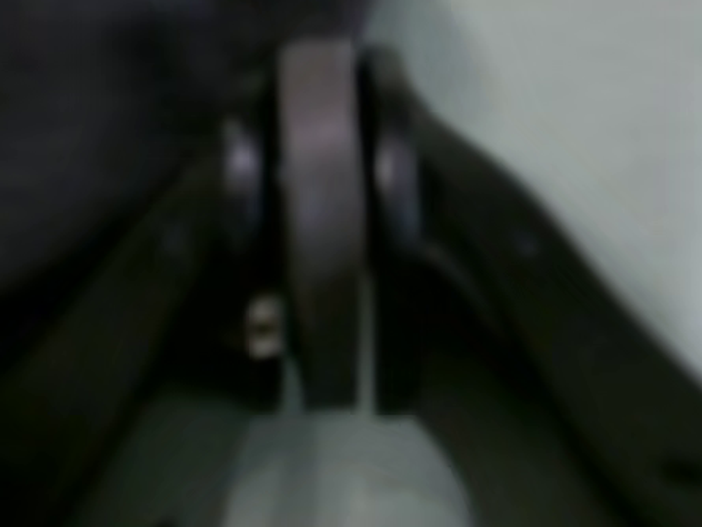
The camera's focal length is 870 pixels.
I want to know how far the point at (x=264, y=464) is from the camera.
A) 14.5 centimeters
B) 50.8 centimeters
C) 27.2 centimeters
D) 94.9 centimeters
A
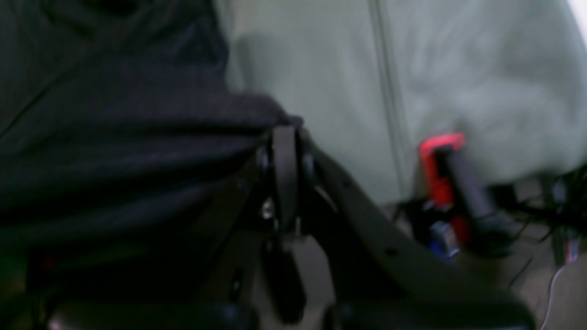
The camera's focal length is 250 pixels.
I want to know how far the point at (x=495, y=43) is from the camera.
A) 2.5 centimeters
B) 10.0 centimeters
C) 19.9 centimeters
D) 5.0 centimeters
C
